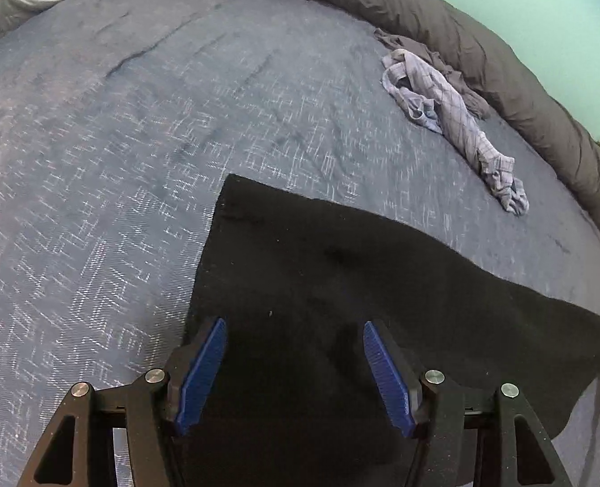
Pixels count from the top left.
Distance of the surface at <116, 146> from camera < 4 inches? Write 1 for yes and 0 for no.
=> 0
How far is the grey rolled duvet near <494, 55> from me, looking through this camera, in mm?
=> 447 millimetres
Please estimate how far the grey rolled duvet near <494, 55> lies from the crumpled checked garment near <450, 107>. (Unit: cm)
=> 45.5 centimetres
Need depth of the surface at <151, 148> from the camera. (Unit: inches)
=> 7.0 inches
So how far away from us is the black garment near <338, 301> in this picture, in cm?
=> 16.1 centimetres
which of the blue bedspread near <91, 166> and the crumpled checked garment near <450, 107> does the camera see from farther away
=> the crumpled checked garment
